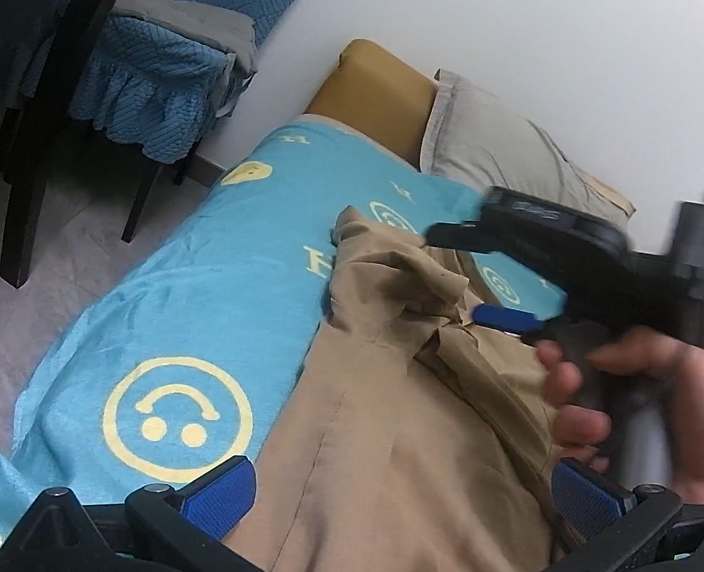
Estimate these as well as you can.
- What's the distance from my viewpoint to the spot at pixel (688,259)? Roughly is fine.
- 7in
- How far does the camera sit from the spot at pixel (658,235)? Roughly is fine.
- 49in
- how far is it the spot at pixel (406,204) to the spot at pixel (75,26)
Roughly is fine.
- 22in
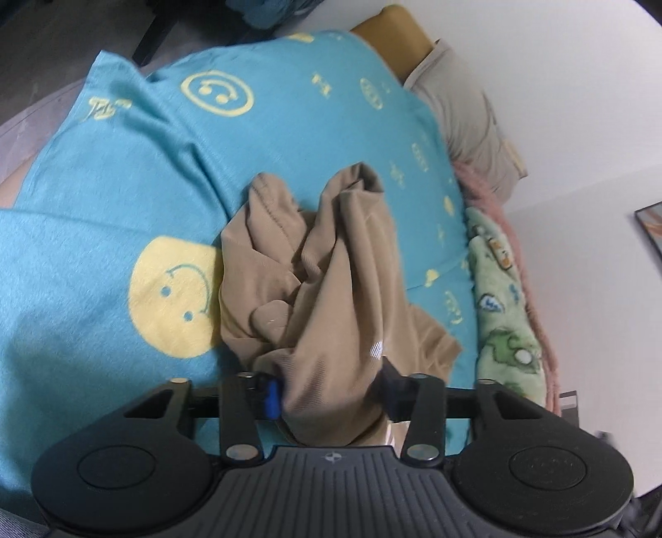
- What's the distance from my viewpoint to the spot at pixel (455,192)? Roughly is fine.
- 36in
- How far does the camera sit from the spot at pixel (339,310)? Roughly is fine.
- 6in
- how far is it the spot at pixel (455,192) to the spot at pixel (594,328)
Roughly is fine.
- 27in
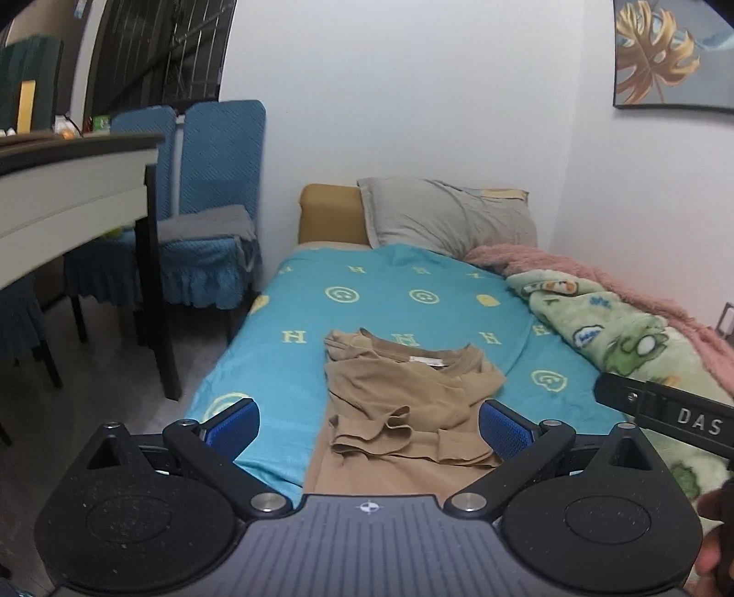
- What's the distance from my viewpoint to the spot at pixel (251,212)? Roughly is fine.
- 50in
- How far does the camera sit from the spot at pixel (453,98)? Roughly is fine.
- 44in
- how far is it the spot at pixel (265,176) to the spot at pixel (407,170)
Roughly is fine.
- 23in
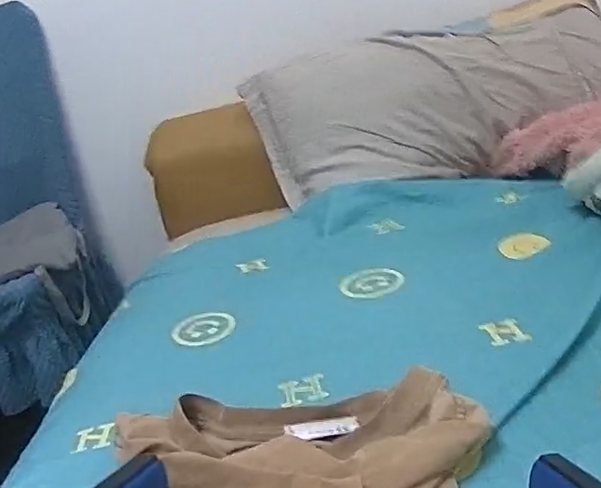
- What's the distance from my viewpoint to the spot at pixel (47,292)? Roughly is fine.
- 44in
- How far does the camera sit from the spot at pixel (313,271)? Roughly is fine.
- 35in
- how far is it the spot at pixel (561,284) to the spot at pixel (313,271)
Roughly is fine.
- 12in
